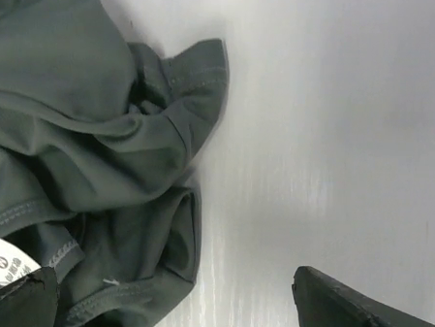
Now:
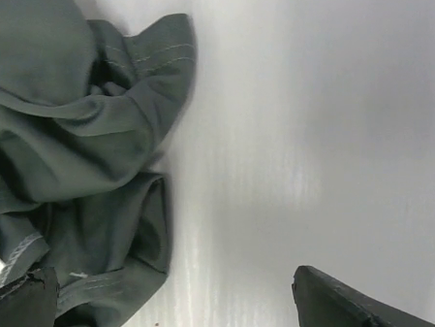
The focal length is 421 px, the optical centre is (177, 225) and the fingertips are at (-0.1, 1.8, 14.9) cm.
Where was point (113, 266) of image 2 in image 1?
[144, 274]
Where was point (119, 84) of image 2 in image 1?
[155, 103]
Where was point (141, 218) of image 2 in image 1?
[172, 230]
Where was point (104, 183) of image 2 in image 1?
[137, 196]
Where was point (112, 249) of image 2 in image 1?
[143, 259]
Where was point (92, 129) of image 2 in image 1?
[130, 145]
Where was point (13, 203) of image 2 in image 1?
[52, 212]
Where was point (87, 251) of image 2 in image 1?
[119, 260]
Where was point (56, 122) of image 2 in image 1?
[96, 138]
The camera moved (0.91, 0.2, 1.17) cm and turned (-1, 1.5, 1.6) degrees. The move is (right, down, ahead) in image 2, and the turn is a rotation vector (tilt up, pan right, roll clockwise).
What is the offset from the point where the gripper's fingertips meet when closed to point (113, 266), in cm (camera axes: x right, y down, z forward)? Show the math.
In image 1: (144, 274)
Lens distortion: small
With the camera's turn undone = (144, 274) rotated by (1, -1.5, -1.6) degrees = (134, 268)
Shift in x = 134 - 113 = 21 px
Pixels from centre = 134 - 177 = -43 px
Depth = (focal length · move right - pixels from centre · move ahead) / shift = (421 · 0.91 - (-43) · 1.17) / 21 = (383.11 - (-50.31)) / 21 = 433.42 / 21 = 20.6 cm
Right of the camera = (x - centre x) · depth / focal length = (113 - 177) · 20.6 / 421 = -3.1 cm
Down from the camera = (y - centre y) · depth / focal length = (266 - 225) · 20.6 / 421 = 2.0 cm
Offset = (right, down, depth) - fingertips = (-3.1, 2.0, 20.6) - (-0.1, 1.8, 14.9) = (-3.0, 0.2, 5.7) cm
Would the fingertips close on that exact spot? no
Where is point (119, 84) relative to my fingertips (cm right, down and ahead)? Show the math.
In image 1: (155, 103)
Lens distortion: small
With the camera's turn undone = (155, 103) rotated by (1, -1.5, -1.6) degrees = (140, 96)
Shift in x = 140 - 119 = 21 px
Pixels from centre = 140 - 177 = -37 px
Depth = (focal length · move right - pixels from centre · move ahead) / shift = (421 · 0.91 - (-37) · 1.17) / 21 = (383.11 - (-43.29)) / 21 = 426.4 / 21 = 20.3 cm
Right of the camera = (x - centre x) · depth / focal length = (119 - 177) · 20.3 / 421 = -2.8 cm
Down from the camera = (y - centre y) · depth / focal length = (84 - 225) · 20.3 / 421 = -6.8 cm
Offset = (right, down, depth) - fingertips = (-2.8, -6.8, 20.3) - (-0.1, 1.8, 14.9) = (-2.7, -8.6, 5.4) cm
Would the fingertips close on that exact spot? no
